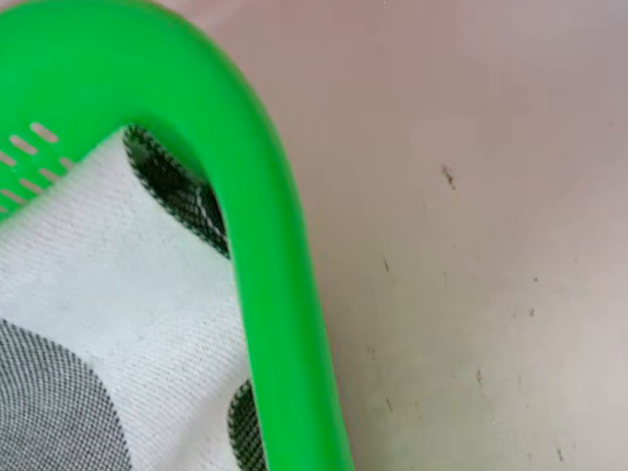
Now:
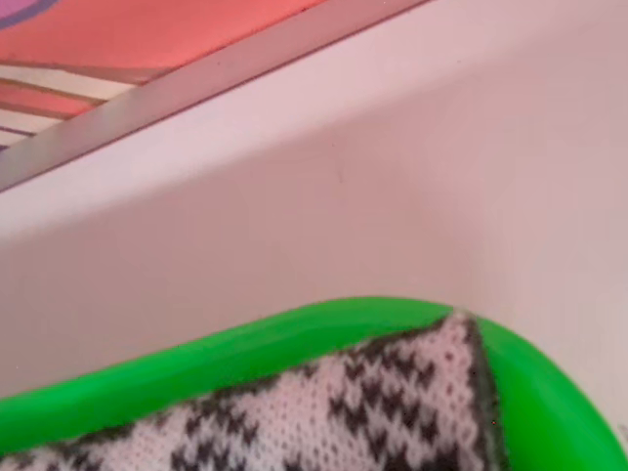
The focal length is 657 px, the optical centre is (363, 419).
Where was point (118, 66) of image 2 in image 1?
out of view
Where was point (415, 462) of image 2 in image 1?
moved
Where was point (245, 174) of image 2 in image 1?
out of view
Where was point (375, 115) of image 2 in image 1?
out of view
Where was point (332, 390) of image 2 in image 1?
moved
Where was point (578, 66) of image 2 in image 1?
out of view
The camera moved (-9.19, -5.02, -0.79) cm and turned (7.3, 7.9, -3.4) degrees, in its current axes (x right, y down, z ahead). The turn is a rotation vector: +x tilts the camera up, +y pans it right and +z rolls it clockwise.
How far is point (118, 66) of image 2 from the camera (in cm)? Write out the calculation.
Same point in image 1: out of view, so can't triangulate
Depth by eye ≈ 31.2 cm
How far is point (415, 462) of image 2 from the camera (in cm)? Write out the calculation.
Same point in image 1: it moved, so can't triangulate
Depth by eye ≈ 11.6 cm
